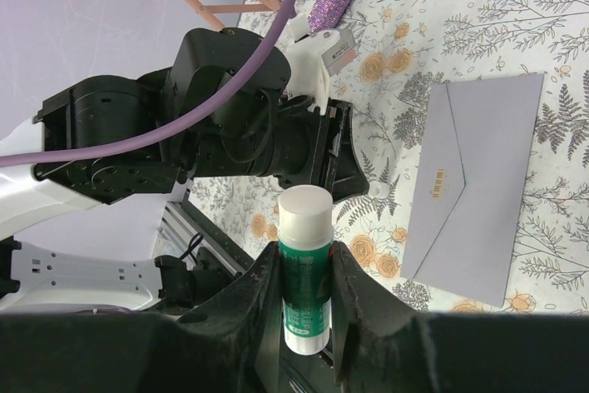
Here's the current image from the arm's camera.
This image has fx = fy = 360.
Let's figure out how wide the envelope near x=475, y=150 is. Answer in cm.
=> 10.7 centimeters
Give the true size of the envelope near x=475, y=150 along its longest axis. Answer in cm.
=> 21.9 centimeters
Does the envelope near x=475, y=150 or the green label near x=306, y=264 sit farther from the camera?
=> the envelope
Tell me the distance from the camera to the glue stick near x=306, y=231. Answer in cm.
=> 11.5 centimeters
